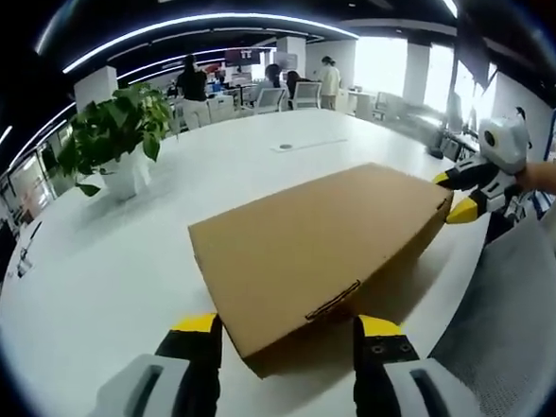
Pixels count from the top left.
Query: Guess how far the spot at (x=271, y=113) is from the lens. (Unit: cm)
Result: 108.9
Query: distance camera the spot at (x=162, y=298)
(Unit: cm)
Result: 22.3
Query: Relative to the camera, is the spot at (x=210, y=267) nearer than the spot at (x=439, y=168)? True or false?
Result: True.
Query: So how much further back is the spot at (x=442, y=109) than the spot at (x=252, y=303), then (cm)?
Result: 252.6
